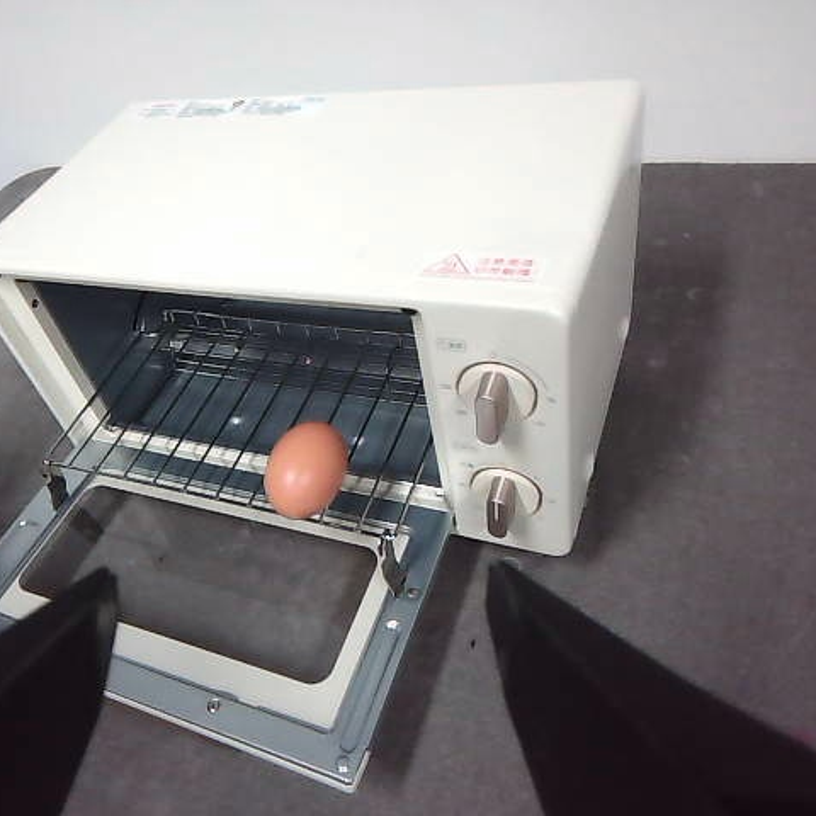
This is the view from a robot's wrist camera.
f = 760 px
Query: Am I, at my fingertips, closer than 73 centimetres to the reddish-brown egg?
Result: yep
Query: Report the depth value at the cream oven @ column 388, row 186. Answer in centimetres.
Result: 40.5 centimetres
Query: Give the two-axis move, ignoring depth, that centers the gripper on the cream oven. Answer in centimetres.
Result: right 4.6 centimetres / up 3.4 centimetres
